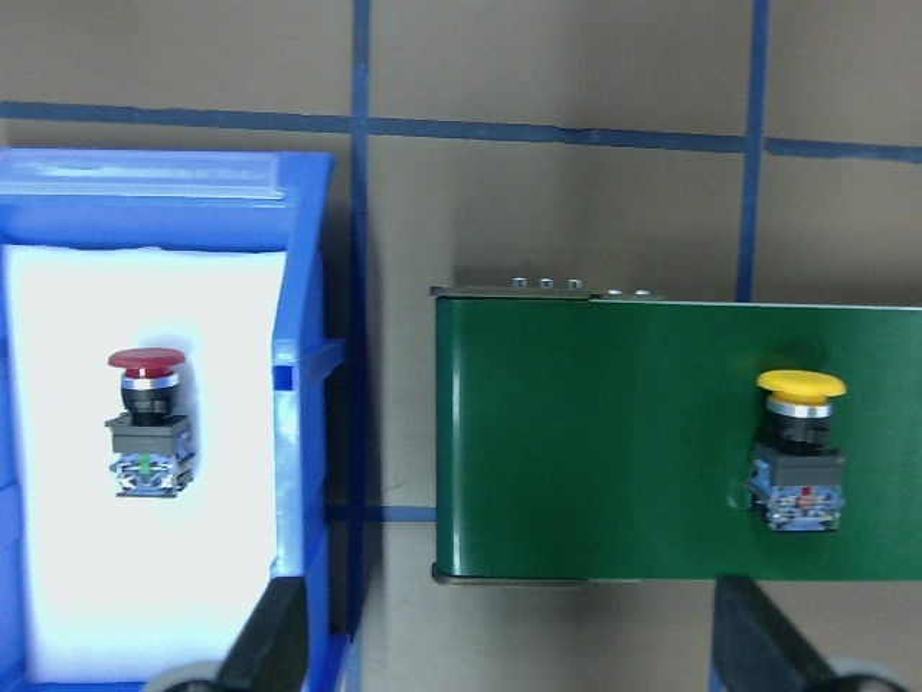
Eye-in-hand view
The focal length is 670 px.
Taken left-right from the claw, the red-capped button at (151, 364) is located 17.8cm left.
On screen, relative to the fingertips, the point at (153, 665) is lower.
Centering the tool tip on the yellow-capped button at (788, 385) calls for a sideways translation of 15.2cm right.
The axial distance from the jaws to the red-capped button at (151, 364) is 19.2cm.
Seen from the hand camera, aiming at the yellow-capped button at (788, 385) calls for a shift up.
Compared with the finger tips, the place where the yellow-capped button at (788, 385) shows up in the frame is higher.
